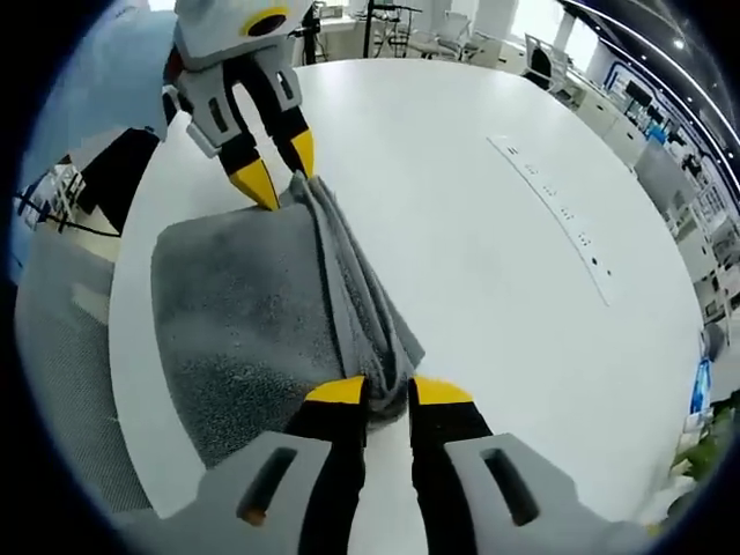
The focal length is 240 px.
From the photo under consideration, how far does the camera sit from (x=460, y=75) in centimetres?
46.5

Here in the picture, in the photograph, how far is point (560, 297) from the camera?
196mm

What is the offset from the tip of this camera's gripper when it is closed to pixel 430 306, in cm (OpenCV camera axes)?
(2.7, -2.7, 5.7)

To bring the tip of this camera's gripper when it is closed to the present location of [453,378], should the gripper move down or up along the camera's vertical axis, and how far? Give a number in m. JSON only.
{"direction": "down", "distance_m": 0.024}

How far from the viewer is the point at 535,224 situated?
0.235 meters

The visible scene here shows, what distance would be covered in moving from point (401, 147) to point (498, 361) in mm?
256

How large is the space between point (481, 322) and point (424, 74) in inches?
22.17

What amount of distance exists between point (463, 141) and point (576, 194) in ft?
0.659

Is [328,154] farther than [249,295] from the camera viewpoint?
Yes

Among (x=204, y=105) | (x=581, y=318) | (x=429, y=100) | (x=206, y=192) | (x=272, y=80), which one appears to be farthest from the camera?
(x=429, y=100)

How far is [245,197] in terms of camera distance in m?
0.225

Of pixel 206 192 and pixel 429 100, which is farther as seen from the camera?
pixel 429 100

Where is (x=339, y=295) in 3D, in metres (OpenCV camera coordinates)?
(-0.025, 0.015, 0.142)

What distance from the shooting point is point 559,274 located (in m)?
0.208

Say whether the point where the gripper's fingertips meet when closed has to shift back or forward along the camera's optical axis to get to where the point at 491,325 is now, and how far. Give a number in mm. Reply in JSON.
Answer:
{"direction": "forward", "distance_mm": 53}

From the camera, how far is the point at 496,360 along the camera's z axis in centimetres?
16.8

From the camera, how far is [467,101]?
374 millimetres

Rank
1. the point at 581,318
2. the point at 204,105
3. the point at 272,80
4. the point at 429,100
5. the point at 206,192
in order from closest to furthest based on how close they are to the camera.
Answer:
the point at 204,105
the point at 272,80
the point at 581,318
the point at 206,192
the point at 429,100

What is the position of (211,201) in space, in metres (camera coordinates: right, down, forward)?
(-0.195, -0.079, 0.221)

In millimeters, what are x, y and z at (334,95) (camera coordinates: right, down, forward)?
(-82, -308, 342)

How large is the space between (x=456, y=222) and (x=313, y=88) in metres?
0.388

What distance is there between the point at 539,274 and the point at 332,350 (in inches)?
7.99

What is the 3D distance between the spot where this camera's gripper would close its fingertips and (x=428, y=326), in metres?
0.057

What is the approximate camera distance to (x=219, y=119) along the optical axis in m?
0.110

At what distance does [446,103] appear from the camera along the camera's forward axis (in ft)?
1.163

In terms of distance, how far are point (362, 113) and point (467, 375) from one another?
1.173ft

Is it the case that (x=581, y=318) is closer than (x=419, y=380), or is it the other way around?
(x=419, y=380)
